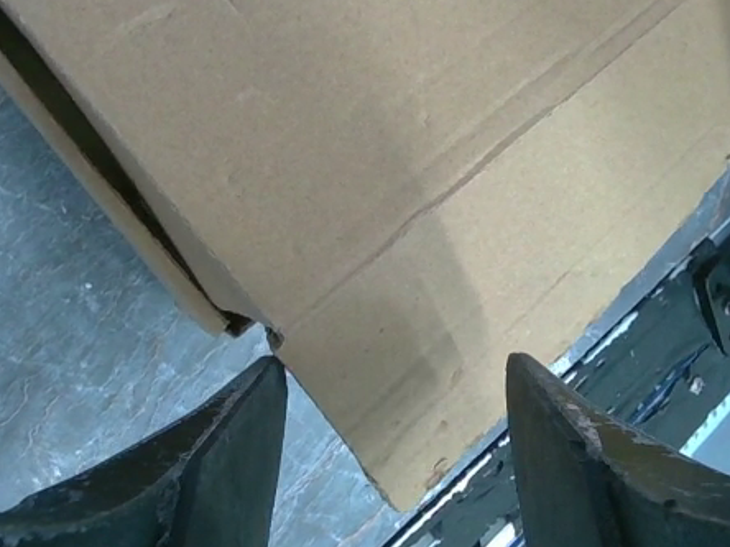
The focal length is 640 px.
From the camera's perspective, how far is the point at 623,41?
17.5cm

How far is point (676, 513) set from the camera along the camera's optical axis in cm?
5.8

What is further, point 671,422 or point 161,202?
point 671,422

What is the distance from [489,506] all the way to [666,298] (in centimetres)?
16.6

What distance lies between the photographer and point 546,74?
16.5cm

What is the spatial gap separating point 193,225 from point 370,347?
4.8cm

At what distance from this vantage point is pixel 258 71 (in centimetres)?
12.9

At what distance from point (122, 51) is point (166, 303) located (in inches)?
5.34

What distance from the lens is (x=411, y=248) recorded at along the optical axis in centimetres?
14.8

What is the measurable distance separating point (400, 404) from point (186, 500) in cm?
8.1

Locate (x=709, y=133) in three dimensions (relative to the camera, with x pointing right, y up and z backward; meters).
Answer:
(0.108, 0.044, -0.196)

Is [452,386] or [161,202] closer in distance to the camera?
[161,202]

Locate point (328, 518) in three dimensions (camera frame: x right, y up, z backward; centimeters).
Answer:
(-1.7, -11.1, -29.0)

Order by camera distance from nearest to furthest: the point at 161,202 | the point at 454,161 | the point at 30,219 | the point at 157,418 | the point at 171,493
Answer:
the point at 171,493, the point at 161,202, the point at 454,161, the point at 30,219, the point at 157,418

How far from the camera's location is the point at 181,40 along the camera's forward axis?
0.401 feet

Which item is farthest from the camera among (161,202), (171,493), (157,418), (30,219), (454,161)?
(157,418)

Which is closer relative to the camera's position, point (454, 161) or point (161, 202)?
point (161, 202)

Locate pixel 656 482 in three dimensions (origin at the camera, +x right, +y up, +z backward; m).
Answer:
(0.035, -0.025, -0.074)

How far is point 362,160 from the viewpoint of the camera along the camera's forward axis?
0.14 metres

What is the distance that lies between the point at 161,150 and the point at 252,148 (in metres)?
0.02

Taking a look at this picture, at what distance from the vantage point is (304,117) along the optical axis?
134mm

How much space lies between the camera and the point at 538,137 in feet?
0.54

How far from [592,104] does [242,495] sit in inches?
5.26
